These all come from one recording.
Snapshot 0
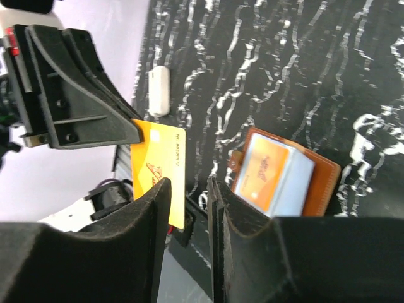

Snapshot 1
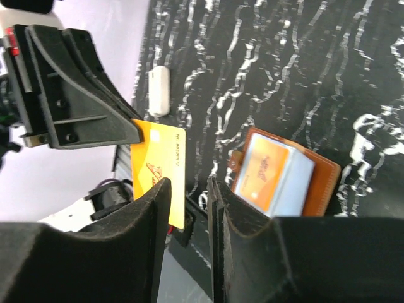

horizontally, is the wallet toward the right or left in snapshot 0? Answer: right
